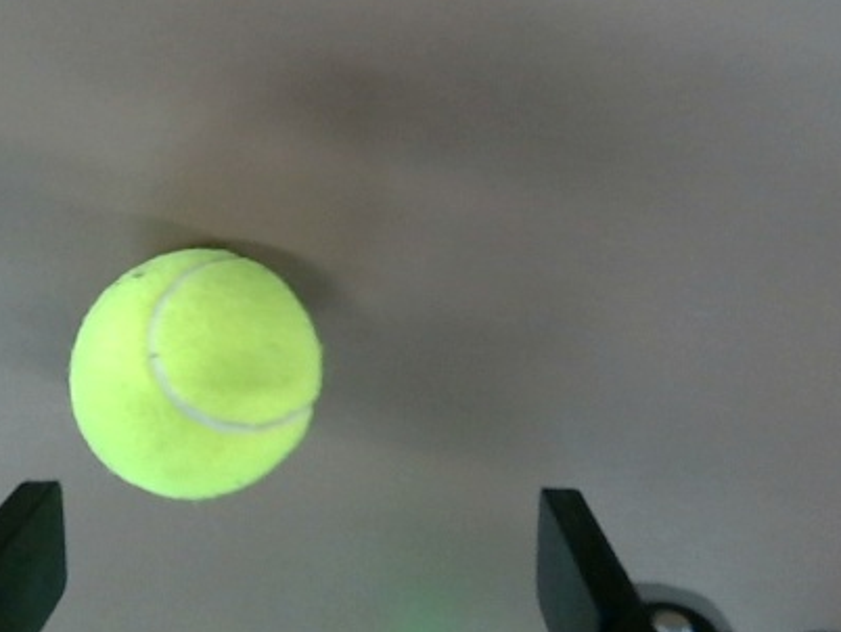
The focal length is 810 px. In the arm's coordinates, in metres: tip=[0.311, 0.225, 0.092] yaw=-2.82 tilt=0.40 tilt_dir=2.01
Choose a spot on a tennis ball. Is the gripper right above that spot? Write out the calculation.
Tennis ball: pixel (195, 352)
Spot straight below the gripper: (306, 369)
Offset right in the picture ≈ -0.024 m
Offset up in the picture ≈ 0.014 m
Picture right, in the arm's axes = (cos(yaw), sin(yaw)) = (cos(-2.82), sin(-2.82)) = (-0.949, -0.316)
Picture up, in the arm's axes = (-sin(yaw), cos(yaw)) = (0.316, -0.949)
Move = offset right · picture right + offset up · picture up = -0.024 · (-0.949, -0.316) + 0.014 · (0.316, -0.949) = (0.027, -0.006) m
Target = tip + move = (0.311, 0.225) + (0.027, -0.006) = (0.338, 0.219) m
Distance to move = √(0.027² + (-0.006)²) = 0.028 m
Lined up (within 0.02 m)? 0.028 ≥ 0.02, so no
